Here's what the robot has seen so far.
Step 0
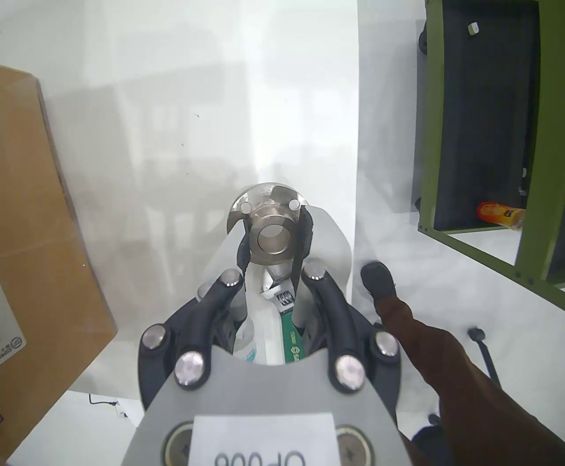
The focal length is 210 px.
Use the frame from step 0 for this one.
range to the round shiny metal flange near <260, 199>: 5.1 inches
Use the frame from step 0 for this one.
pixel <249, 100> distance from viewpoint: 5.5 inches
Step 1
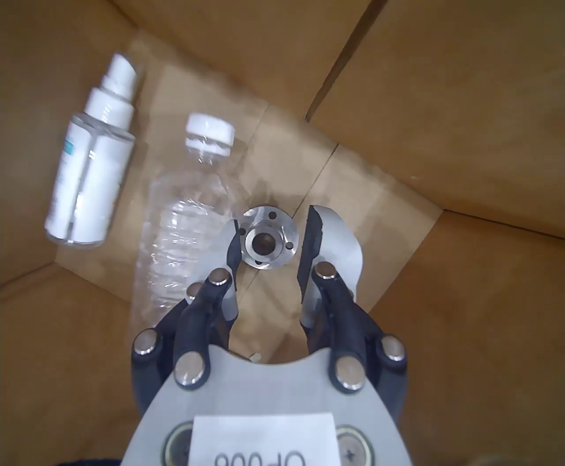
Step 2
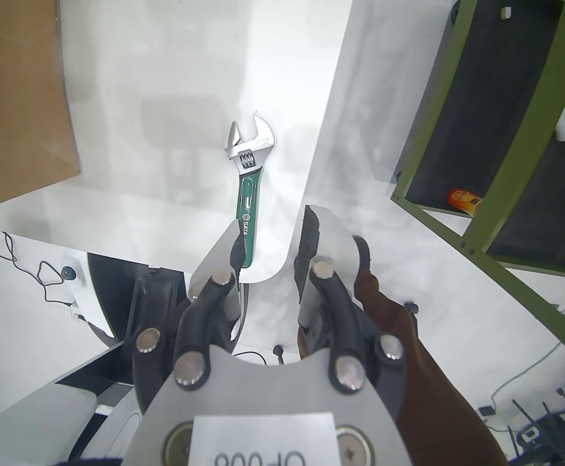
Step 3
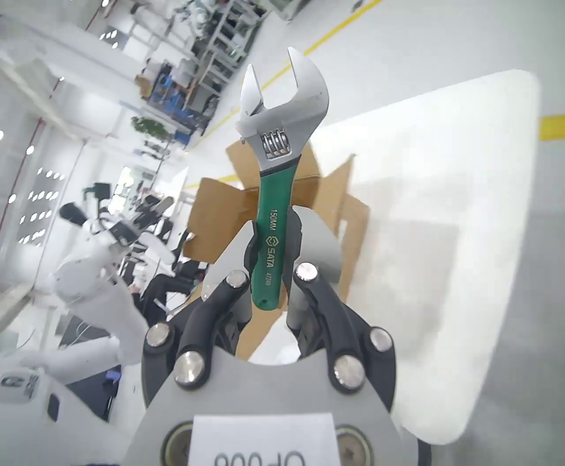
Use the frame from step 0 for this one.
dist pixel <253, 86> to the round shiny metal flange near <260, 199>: 3.0 inches
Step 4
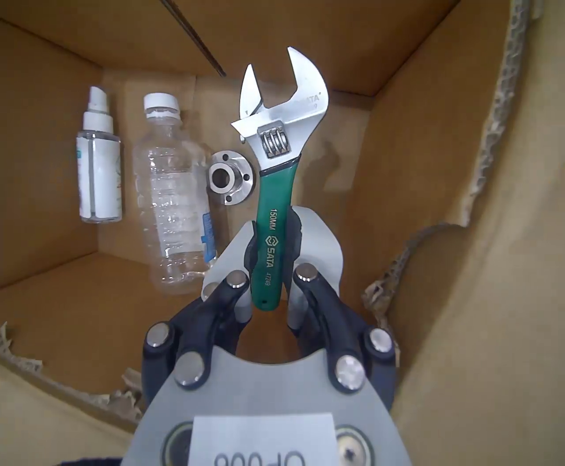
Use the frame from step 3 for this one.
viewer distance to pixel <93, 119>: 233.3 inches
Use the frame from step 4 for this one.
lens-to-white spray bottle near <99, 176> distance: 8.5 inches
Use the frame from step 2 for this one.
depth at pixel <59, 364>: 56.1 inches
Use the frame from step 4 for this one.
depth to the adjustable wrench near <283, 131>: 3.8 inches
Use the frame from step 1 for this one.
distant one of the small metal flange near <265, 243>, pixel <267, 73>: The small metal flange near <265, 243>
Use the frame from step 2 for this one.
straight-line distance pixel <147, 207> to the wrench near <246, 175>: 4.6 inches
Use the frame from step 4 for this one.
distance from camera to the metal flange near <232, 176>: 8.0 inches
